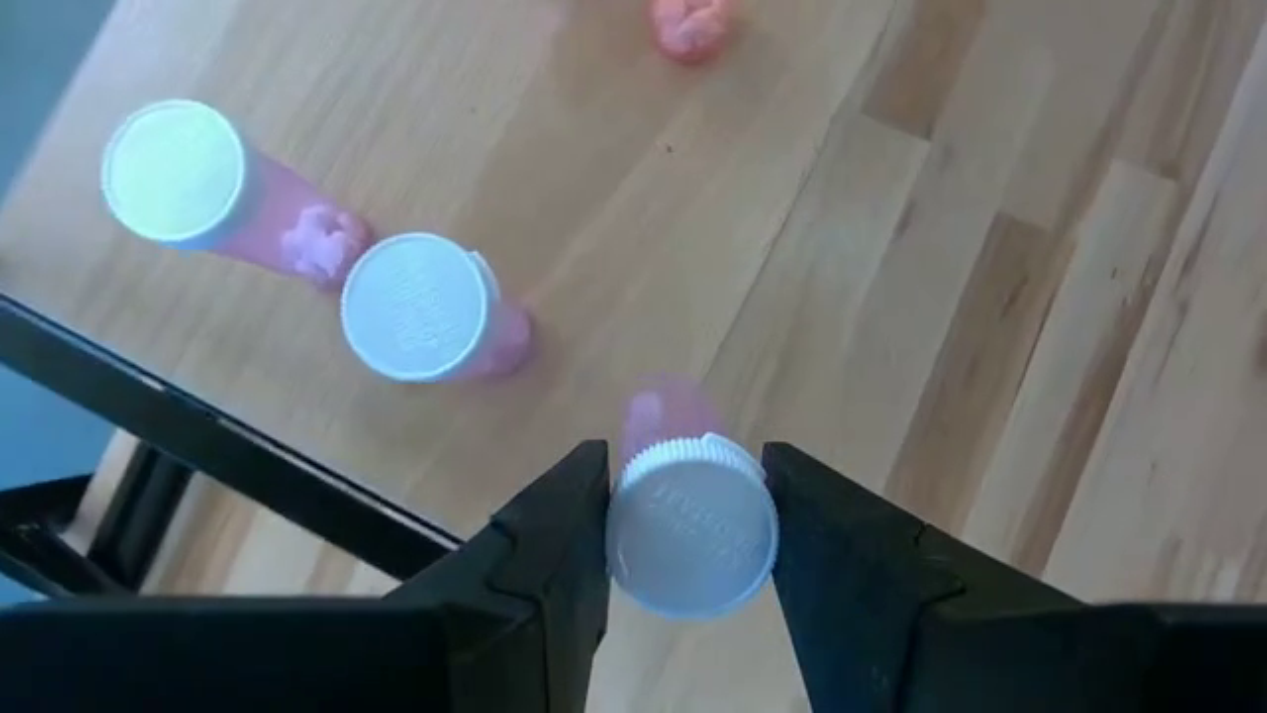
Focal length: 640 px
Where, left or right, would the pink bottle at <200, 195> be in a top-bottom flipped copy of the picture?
left

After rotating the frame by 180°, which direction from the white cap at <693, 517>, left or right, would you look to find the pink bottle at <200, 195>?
right

